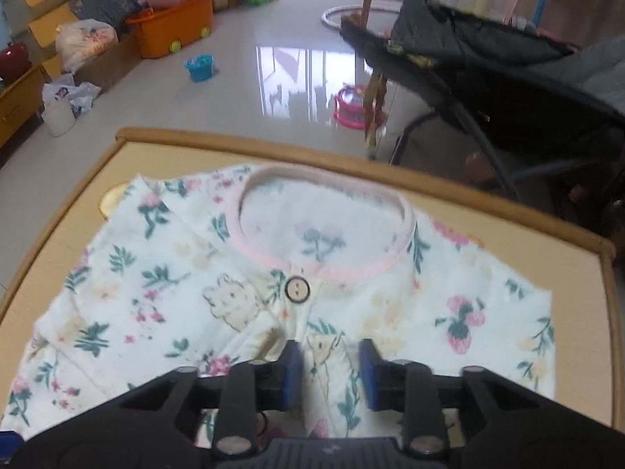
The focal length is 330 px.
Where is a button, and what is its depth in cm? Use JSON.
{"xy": [296, 290], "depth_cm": 18.8}
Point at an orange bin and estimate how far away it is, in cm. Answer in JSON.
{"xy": [176, 26], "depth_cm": 135.0}
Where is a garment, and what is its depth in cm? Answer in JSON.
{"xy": [157, 283], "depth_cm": 18.2}
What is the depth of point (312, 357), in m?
0.168
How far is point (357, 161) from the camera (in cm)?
24.9
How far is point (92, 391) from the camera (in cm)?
14.8
